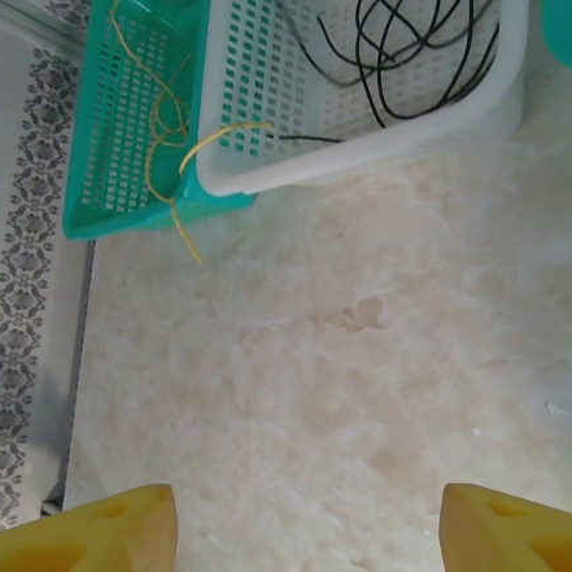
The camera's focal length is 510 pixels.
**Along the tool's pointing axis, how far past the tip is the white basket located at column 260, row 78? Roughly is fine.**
42 cm

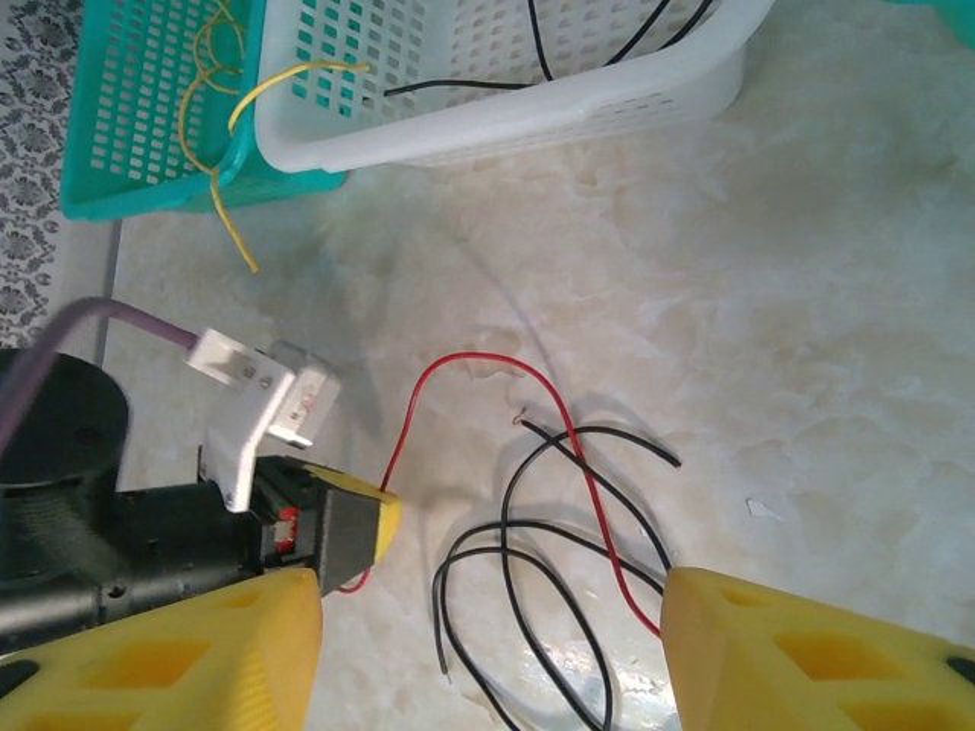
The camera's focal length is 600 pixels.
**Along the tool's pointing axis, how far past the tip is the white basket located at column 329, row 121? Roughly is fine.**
30 cm

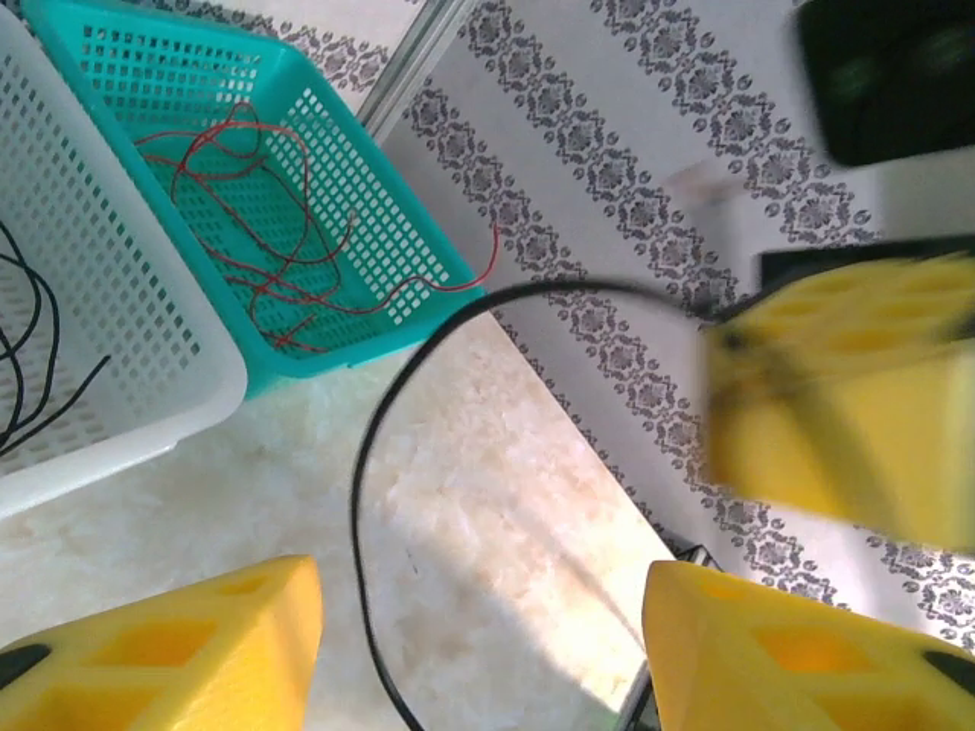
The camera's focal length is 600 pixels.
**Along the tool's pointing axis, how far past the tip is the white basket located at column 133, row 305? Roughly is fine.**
29 cm

